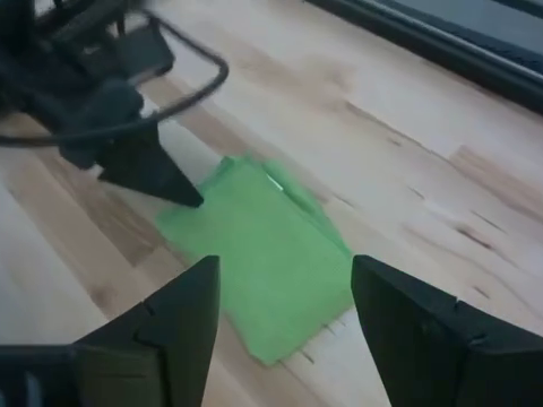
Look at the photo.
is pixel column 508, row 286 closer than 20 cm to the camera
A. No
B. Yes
A. No
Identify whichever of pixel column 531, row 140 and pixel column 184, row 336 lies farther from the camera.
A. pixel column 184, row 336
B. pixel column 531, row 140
B. pixel column 531, row 140
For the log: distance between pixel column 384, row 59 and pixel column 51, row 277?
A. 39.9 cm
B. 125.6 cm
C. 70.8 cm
A. 39.9 cm
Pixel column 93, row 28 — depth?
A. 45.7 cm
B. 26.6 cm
A. 45.7 cm
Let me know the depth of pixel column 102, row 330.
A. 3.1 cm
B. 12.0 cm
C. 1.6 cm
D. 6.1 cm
D. 6.1 cm
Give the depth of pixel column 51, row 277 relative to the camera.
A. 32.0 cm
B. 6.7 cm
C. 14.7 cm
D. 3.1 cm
A. 32.0 cm
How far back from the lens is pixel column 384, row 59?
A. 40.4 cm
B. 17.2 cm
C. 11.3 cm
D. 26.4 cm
A. 40.4 cm
